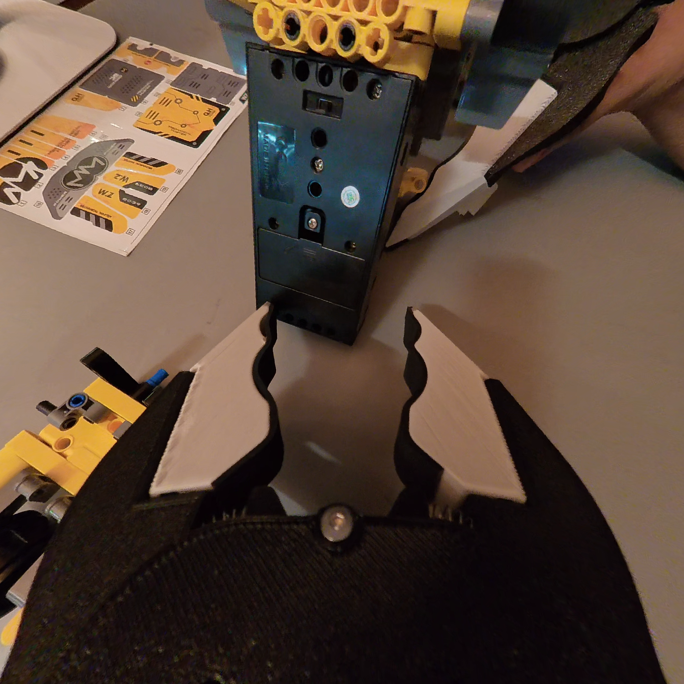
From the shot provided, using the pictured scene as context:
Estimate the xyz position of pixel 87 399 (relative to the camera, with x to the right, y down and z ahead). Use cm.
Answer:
(-10.9, 2.4, 12.3)

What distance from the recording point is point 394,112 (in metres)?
0.090

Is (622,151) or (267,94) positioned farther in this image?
(622,151)

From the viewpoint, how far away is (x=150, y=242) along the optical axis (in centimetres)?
18.3

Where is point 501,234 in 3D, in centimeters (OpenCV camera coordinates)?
(11.3, -7.6, 20.4)

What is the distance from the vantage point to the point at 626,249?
0.676ft

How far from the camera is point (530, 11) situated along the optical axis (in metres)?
0.068

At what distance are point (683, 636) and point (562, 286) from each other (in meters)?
0.182

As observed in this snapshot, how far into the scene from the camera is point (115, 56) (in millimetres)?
239

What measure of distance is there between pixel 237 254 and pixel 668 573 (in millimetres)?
285

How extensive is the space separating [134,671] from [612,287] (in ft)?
0.899

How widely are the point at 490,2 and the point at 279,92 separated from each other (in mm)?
64

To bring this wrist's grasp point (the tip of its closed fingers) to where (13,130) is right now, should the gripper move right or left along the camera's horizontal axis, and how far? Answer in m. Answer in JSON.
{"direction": "left", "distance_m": 0.232}

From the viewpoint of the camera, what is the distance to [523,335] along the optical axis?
0.178 m

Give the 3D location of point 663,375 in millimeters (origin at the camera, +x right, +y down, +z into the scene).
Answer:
(195, 20, 174)

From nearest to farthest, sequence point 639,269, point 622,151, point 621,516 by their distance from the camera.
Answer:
point 621,516 → point 639,269 → point 622,151

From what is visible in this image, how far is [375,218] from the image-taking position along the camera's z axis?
0.365 ft

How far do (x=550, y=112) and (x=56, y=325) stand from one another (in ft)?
0.897

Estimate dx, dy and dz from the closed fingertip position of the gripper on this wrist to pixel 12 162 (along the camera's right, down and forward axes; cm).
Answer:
(-22.5, -10.8, 4.3)

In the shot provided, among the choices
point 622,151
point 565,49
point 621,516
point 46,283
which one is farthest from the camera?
point 622,151

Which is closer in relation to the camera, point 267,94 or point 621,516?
point 267,94

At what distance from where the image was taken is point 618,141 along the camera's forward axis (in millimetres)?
244

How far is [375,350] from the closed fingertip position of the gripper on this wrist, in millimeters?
32

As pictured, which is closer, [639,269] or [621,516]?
[621,516]

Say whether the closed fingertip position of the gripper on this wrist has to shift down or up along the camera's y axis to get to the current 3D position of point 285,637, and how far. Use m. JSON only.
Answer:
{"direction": "down", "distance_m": 0.055}

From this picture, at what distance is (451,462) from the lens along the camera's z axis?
0.219 ft

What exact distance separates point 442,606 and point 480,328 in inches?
6.29
